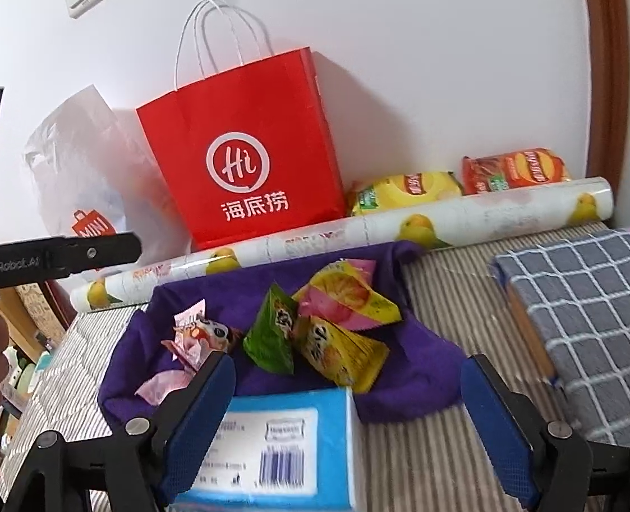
How far into the scene is the spot at pixel [388, 246], counting from the camera, in cm?
39.7
what depth is the spot at pixel [180, 145] at
Give it in cm.
41.0
Which lies at a shorter distance from the camera: the spot at pixel [142, 444] or the spot at pixel [476, 260]?
spot at pixel [142, 444]
Guess how far the spot at pixel [448, 350] is from the lens. Give it in cm.
24.1
Need depth of the spot at pixel [417, 237] from the camera. Give it in cm.
39.5
What's the camera's distance to the spot at pixel [77, 355], in cm?
43.7
In the actual world, the spot at pixel [448, 350] is how far from the spot at pixel [388, 246], in cm?
17.7
how far away is the spot at pixel [77, 355] from the spot at pixel [180, 145]
Give it in cm.
36.0
